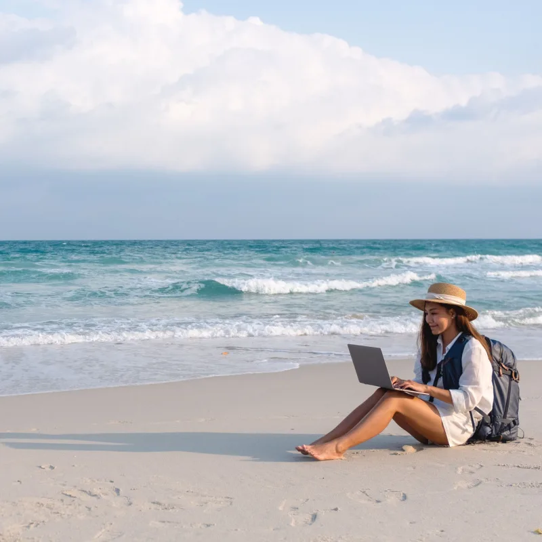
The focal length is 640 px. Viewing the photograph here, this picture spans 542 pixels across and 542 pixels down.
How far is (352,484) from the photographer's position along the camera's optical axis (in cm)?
364

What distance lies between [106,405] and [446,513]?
12.1 ft

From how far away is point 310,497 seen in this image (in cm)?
343

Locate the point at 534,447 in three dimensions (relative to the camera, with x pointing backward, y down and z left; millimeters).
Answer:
(-4375, 1213, -1809)

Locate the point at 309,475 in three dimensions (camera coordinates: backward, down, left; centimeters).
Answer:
(-380, 122, -23)

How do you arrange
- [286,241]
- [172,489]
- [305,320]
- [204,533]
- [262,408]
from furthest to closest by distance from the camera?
[286,241], [305,320], [262,408], [172,489], [204,533]

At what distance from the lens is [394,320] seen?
12391mm

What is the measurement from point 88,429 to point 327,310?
30.6 feet

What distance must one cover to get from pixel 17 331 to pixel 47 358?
2.29 m

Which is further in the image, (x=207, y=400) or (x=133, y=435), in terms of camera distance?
(x=207, y=400)

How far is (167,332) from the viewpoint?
10.6m

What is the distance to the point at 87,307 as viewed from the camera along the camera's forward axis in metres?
14.0

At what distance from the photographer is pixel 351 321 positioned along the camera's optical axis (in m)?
12.0

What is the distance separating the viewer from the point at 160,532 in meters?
2.97

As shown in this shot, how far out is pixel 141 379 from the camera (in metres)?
7.27

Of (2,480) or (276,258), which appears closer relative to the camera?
(2,480)

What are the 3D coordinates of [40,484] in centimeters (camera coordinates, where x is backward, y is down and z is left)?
(-364, 122, 132)

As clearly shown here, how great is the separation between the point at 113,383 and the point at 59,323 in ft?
16.0

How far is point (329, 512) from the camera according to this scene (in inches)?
126

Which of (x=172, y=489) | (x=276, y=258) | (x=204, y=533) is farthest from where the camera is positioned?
(x=276, y=258)

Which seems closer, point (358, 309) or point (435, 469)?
point (435, 469)

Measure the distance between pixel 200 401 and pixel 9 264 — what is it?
69.1 ft

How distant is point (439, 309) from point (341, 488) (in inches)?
51.8
